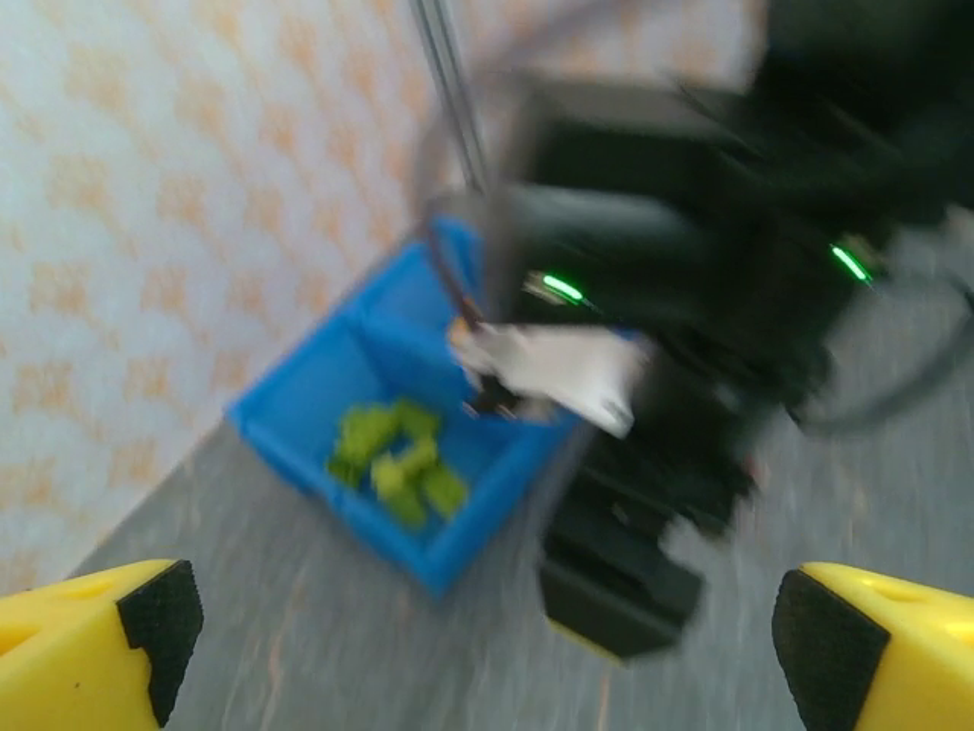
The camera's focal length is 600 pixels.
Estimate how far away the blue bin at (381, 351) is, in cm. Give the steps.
True span: about 25.2 cm
Opposite edges: (319, 328), (500, 525)
Apparent span = sqrt((500 - 319)^2 + (525 - 328)^2) = 268 px
Distance = focal length * true span / apparent span = 600 * 25.2 / 268 = 56.4 cm
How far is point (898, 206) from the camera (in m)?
0.153
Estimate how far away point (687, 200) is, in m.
0.161
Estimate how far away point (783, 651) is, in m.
0.091
